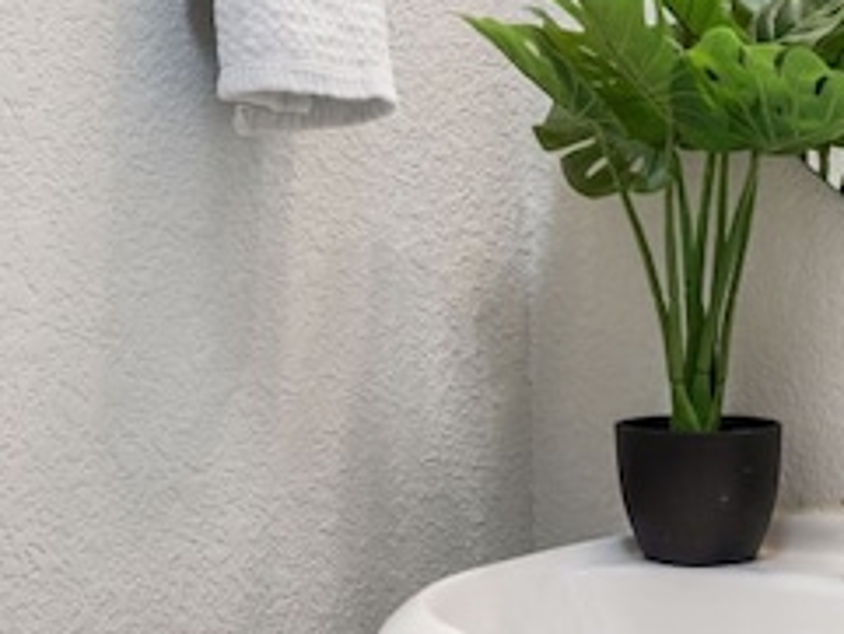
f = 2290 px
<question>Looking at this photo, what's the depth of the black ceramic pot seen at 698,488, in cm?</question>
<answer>149 centimeters</answer>
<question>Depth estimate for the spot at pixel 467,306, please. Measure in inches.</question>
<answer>67 inches</answer>
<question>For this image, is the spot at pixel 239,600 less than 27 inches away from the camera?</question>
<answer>No</answer>
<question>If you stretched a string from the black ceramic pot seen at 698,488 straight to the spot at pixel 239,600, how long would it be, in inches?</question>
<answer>12 inches</answer>
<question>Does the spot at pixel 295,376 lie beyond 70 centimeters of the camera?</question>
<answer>Yes</answer>
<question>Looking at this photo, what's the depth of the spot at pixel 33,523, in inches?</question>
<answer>55 inches</answer>
